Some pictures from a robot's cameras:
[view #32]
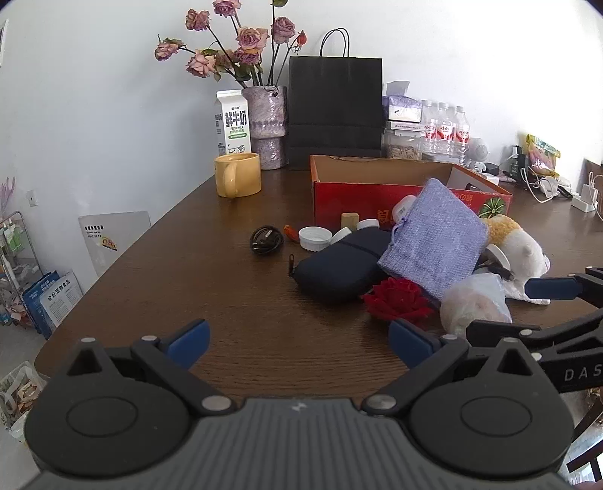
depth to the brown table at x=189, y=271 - 0.31 metres
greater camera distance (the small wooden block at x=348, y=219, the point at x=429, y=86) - the point at x=429, y=86
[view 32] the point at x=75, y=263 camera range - 1.10 metres
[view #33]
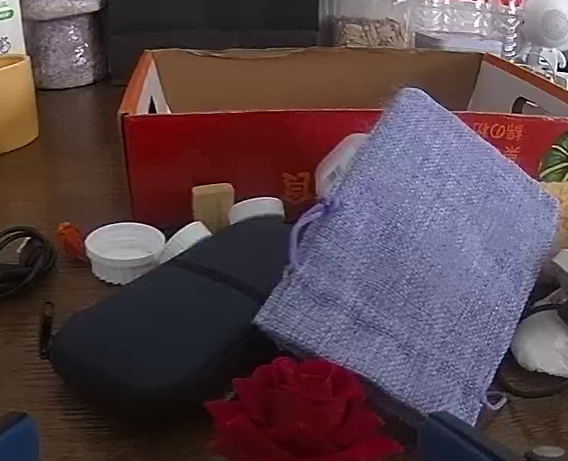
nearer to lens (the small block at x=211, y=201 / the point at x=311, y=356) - the point at x=311, y=356
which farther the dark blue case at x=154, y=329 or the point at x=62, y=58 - the point at x=62, y=58
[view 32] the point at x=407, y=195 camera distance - 0.36 metres
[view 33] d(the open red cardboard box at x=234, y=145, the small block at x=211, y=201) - 0.03 metres
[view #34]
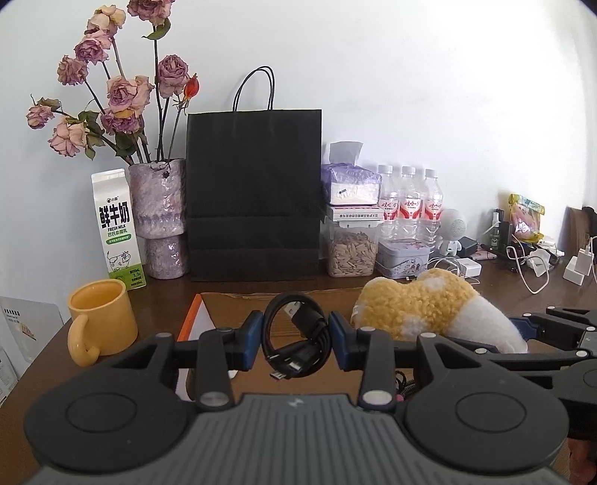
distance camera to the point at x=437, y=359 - 0.07 metres
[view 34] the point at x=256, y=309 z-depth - 0.35 metres
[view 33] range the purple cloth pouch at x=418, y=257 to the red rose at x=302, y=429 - 0.09 metres
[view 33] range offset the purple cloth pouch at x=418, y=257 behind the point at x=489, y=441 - 0.12 metres
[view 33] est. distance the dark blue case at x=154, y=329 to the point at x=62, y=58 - 0.58 metres
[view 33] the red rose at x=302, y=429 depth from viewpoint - 0.17 metres
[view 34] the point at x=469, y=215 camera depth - 0.68 metres
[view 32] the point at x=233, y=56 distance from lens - 0.59 metres
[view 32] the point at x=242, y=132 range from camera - 0.67 metres
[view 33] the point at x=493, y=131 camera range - 0.34 metres
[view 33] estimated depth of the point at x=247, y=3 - 0.68 metres
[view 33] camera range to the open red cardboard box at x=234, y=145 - 0.33 metres
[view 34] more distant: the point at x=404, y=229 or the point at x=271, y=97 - the point at x=404, y=229
